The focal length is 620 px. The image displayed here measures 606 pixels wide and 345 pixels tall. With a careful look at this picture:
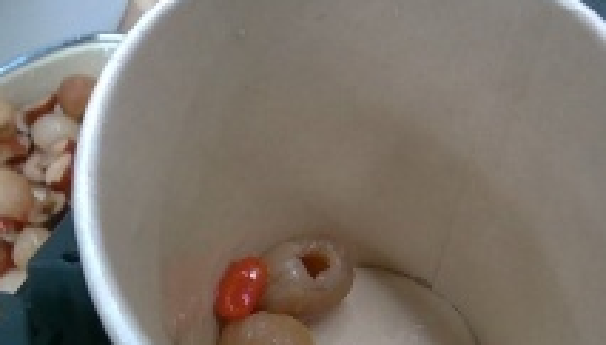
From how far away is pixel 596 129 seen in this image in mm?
86

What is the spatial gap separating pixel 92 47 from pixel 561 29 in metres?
0.23

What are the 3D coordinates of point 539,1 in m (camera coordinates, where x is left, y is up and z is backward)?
(-0.034, 0.025, -0.088)

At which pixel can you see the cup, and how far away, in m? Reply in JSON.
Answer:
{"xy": [396, 209], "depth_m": 0.155}

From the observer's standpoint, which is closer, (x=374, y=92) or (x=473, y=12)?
(x=473, y=12)

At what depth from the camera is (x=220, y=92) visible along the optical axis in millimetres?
104

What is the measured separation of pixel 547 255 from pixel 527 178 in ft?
0.04

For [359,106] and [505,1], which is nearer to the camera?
[505,1]

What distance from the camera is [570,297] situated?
95 mm

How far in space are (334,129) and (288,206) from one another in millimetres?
27

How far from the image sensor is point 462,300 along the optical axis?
0.15 metres

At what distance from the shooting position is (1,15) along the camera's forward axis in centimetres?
36.5

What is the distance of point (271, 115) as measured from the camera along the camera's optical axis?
0.406 feet

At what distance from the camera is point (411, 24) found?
10.6 centimetres

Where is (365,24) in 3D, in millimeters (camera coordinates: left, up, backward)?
(-11, 26, -108)

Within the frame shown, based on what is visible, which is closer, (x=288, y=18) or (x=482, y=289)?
(x=288, y=18)

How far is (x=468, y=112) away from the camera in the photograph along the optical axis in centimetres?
11.5
